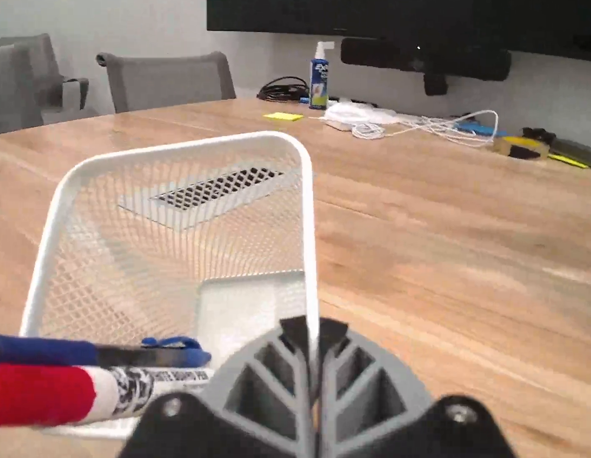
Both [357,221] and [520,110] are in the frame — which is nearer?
[357,221]

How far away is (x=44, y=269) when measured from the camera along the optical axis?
6.31 inches

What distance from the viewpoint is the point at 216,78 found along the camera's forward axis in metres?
1.278

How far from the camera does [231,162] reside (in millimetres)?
176

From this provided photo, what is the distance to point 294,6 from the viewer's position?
3.837 ft

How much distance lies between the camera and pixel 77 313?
0.551 ft

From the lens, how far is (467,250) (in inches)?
15.05

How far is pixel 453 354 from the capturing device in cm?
25.0

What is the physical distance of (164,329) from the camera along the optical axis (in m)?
0.209

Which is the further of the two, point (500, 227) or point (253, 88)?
point (253, 88)

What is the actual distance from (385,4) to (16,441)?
3.790ft

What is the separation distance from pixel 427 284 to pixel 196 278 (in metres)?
0.192

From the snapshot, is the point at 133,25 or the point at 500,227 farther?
the point at 133,25

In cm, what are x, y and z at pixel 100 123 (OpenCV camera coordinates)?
(-41.4, -22.2, 83.9)

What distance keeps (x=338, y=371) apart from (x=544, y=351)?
0.728ft

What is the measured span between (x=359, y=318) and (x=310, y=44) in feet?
4.114

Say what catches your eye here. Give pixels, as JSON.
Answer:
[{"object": "blue pen", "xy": [46, 350]}, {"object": "red cap", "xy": [64, 393]}, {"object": "white mesh pen holder", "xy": [168, 246]}]

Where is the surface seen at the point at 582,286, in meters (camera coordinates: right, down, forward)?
(0.252, 0.052, 0.327)
